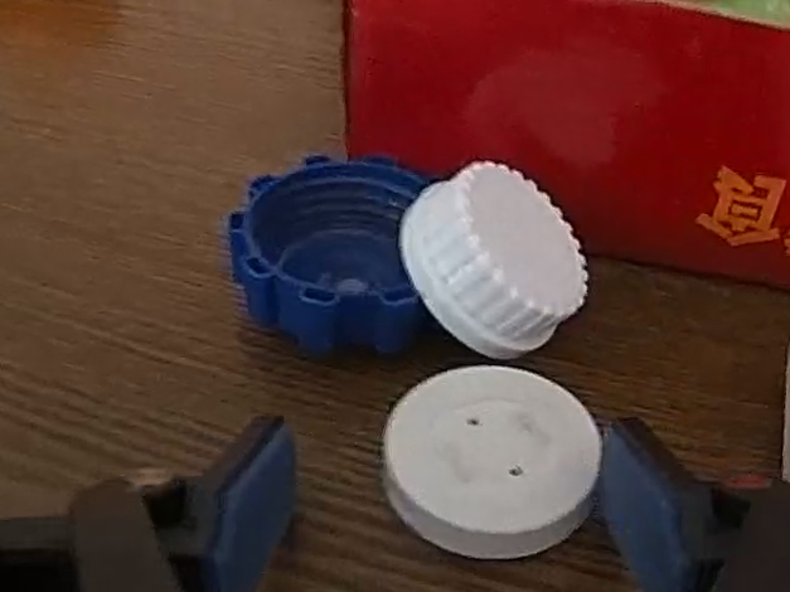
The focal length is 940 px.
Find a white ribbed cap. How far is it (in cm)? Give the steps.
Position in the image: (493, 278)
Opposite edges: (441, 181), (548, 341)
Apparent span = sqrt((548 - 441)**2 + (341 - 181)**2) = 192 px
Real span ~ 3.9 cm
Depth = focal length * real span / apparent span = 940 * 3.9 / 192 = 19.1 cm
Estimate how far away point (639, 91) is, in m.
0.197
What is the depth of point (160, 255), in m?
0.223
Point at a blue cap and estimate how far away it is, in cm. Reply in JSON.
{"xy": [310, 272], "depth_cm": 20.2}
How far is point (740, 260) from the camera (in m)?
0.219
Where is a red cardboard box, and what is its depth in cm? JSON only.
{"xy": [701, 115], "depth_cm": 19.6}
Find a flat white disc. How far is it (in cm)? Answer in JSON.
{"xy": [493, 480], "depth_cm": 16.4}
